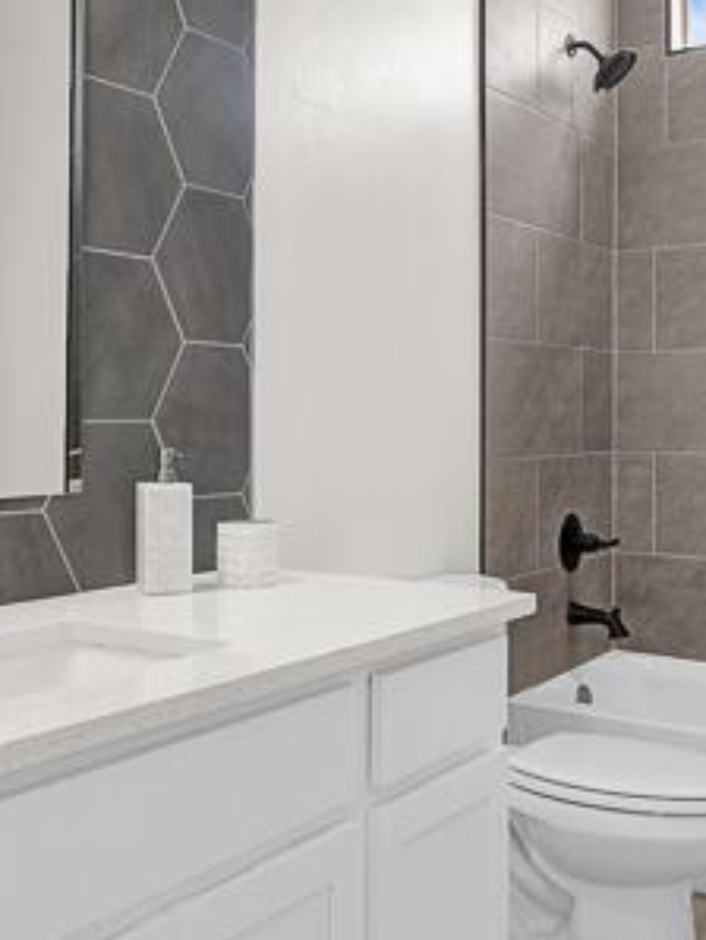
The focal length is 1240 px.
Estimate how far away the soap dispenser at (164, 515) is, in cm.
185.6
